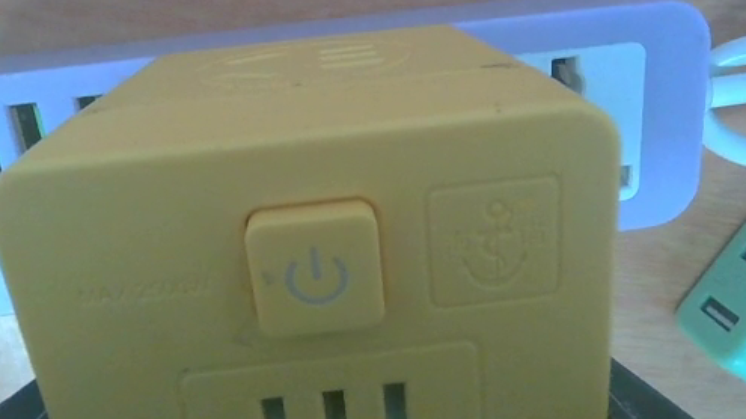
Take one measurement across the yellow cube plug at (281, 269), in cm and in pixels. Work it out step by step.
Physical size ≈ 6.1 cm
Endpoints: (3, 269), (611, 269)
Size in pixels = 611 − 3 = 608 px
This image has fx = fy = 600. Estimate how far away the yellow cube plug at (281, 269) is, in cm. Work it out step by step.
Depth = focal length × physical size ÷ size in pixels = 600 × 6.1 ÷ 608 = 6.0 cm
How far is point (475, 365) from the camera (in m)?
0.063
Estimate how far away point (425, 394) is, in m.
0.064
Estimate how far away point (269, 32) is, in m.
0.131
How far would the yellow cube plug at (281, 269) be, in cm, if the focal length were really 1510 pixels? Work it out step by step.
Depth = focal length × physical size ÷ size in pixels = 1510 × 6.1 ÷ 608 = 15.1 cm
